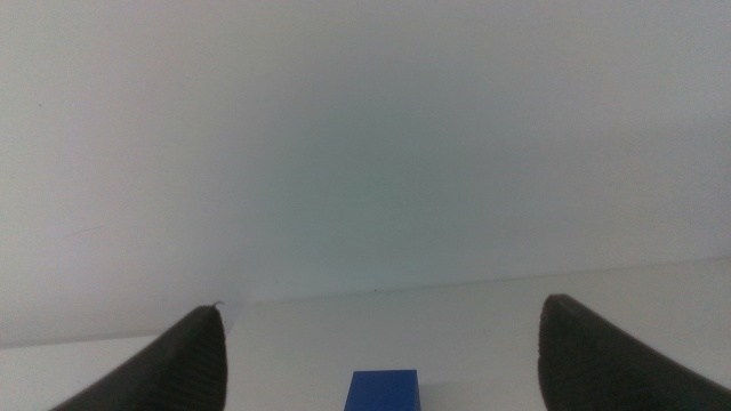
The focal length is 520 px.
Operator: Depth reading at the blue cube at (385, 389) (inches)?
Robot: approx. 15.1 inches
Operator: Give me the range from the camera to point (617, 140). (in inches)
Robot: approx. 23.3 inches
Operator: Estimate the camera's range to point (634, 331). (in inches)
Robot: approx. 20.0 inches
